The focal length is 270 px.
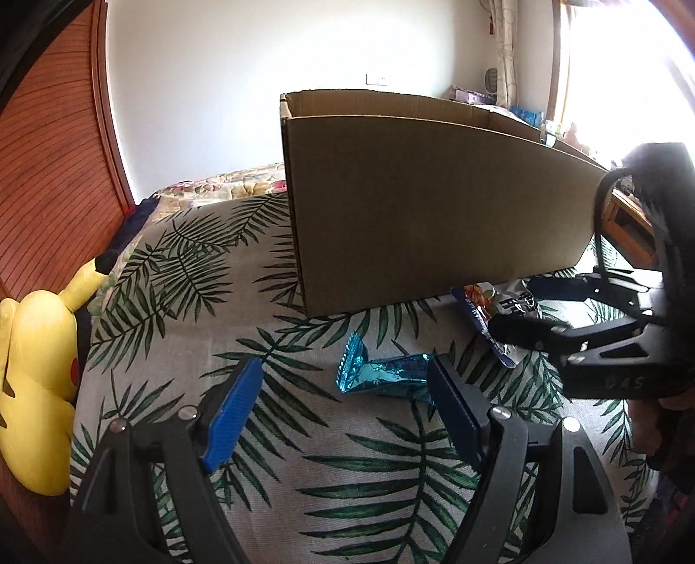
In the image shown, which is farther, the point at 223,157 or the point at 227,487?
the point at 223,157

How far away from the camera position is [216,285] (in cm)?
19.3

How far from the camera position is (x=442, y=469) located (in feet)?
0.342

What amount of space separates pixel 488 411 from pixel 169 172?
2190 mm

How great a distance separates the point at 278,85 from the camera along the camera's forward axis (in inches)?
53.79

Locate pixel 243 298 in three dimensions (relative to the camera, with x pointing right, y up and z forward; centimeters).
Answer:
(-7.4, -0.7, 18.4)

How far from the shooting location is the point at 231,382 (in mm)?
89

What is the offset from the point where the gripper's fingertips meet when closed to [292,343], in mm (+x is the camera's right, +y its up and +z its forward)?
(-33, 1, 28)

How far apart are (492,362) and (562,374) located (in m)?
0.062

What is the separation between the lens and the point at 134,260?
21.7 cm

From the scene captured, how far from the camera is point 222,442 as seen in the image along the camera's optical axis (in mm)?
68

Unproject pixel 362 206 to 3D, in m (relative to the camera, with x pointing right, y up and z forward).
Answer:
(0.008, 0.038, 0.119)

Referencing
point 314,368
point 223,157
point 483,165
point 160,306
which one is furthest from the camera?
point 223,157

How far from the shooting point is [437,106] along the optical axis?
11.08 inches

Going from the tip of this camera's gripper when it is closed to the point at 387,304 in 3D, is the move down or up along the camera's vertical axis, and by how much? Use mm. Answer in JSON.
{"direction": "up", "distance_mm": 23}

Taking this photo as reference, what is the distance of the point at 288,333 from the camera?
0.164 m

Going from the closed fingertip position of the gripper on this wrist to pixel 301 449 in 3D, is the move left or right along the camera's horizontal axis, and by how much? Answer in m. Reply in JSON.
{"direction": "left", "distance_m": 0.022}

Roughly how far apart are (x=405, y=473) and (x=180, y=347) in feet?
0.512

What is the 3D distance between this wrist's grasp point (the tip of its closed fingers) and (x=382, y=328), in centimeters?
4.6

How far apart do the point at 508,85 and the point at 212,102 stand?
207.1 centimetres

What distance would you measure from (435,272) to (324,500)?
5.80 inches

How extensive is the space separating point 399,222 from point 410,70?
6.924 feet

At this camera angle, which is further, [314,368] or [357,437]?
[314,368]

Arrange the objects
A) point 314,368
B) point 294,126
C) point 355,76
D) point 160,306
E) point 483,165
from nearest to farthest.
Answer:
point 294,126 → point 483,165 → point 314,368 → point 160,306 → point 355,76

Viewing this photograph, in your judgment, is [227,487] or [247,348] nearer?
[227,487]

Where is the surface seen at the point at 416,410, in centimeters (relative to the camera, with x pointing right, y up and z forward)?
(3.8, -6.6, 12.9)

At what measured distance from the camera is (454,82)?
154.4 cm
